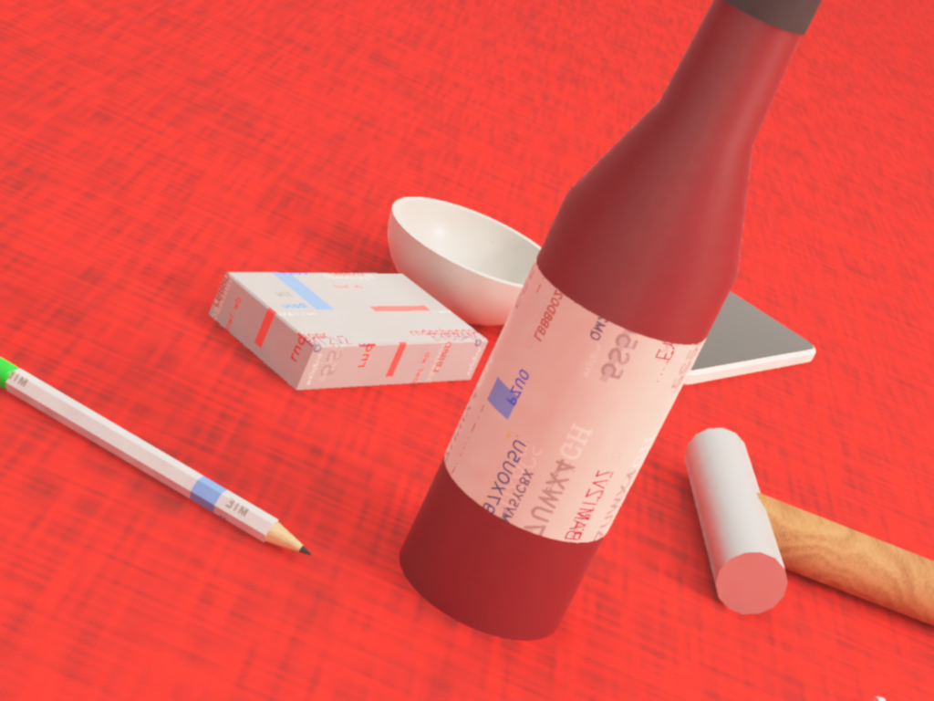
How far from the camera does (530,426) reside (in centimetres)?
58.0

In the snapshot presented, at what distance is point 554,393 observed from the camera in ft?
1.89

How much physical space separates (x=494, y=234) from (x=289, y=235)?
103 mm

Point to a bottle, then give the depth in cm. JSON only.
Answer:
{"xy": [602, 338], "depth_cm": 56.6}

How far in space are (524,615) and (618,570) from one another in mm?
91

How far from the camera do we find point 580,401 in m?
0.57

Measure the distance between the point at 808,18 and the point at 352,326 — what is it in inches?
10.01

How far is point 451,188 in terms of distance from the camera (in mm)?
1033

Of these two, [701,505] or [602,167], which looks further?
[701,505]

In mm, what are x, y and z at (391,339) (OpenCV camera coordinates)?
(-30, -5, 741)

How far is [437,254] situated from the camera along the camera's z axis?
818 mm

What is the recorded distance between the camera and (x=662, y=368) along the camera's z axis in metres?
0.57

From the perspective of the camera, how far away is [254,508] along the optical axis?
0.60m

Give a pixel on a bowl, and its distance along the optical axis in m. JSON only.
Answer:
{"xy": [466, 247], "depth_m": 0.896}

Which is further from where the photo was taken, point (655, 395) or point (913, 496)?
point (913, 496)

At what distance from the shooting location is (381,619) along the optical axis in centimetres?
58.6

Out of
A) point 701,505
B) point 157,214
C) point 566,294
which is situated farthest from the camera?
point 157,214

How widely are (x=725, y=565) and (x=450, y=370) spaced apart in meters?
0.15

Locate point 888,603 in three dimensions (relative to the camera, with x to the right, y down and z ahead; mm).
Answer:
(170, 102, 747)
